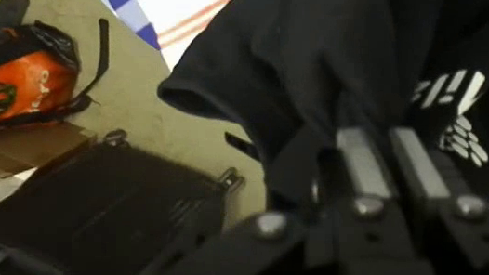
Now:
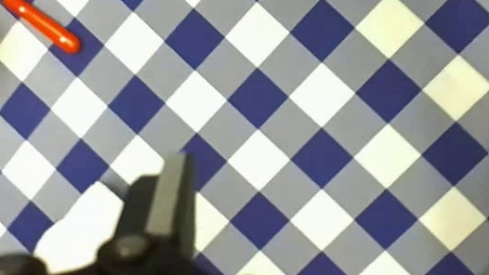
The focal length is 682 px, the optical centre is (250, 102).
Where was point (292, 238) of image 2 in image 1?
hidden
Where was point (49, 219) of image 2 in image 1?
out of view
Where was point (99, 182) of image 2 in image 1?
out of view
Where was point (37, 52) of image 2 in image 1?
out of view
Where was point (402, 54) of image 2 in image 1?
out of view
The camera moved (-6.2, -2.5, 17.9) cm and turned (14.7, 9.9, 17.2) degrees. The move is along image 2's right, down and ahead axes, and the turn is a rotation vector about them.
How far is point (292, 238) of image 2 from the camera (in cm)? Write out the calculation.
In image 1: hidden, so can't triangulate
Depth by eye ≈ 64.2 cm
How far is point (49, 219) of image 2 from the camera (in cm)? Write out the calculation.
In image 1: out of view, so can't triangulate
Depth by eye ≈ 68.7 cm
